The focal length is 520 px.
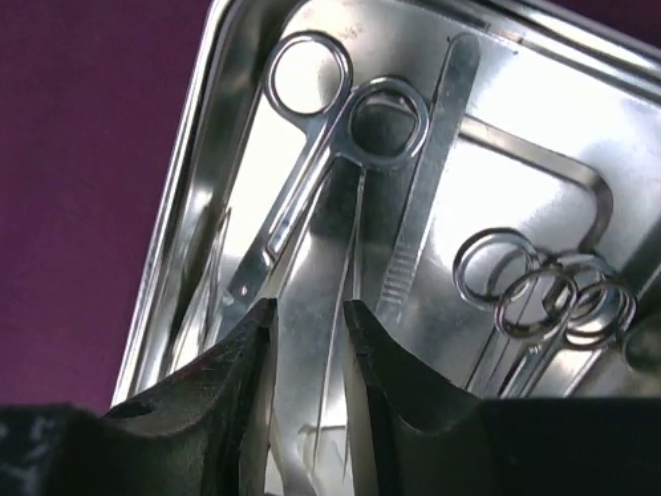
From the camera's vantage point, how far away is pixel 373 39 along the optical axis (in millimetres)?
151

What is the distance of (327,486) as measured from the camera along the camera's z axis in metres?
0.222

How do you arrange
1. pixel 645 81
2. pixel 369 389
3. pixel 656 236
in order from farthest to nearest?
pixel 656 236
pixel 645 81
pixel 369 389

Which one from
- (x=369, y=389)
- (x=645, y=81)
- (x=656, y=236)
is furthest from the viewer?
(x=656, y=236)

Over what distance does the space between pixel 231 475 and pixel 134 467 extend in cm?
3.1

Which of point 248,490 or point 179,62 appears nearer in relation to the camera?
point 248,490

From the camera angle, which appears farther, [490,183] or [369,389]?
[490,183]

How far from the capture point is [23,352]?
21.4 centimetres

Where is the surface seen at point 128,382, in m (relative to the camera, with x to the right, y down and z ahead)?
(-0.062, 0.041, 0.158)

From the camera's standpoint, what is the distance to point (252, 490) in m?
0.094

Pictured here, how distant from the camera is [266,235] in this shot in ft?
0.589

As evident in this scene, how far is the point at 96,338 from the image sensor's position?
20.7 cm

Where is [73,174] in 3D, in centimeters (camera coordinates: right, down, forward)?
(-9.0, -2.6, 17.9)

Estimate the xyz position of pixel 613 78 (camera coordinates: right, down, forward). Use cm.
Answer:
(8.2, -4.9, 14.9)

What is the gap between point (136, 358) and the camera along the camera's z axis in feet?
0.507

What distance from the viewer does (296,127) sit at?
0.164 metres

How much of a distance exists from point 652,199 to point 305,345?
0.417 feet

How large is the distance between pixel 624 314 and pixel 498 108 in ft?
0.276

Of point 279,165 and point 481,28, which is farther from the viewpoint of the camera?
point 279,165

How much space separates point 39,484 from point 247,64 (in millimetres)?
140

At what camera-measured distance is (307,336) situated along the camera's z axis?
196 millimetres

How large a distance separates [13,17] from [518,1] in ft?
0.489
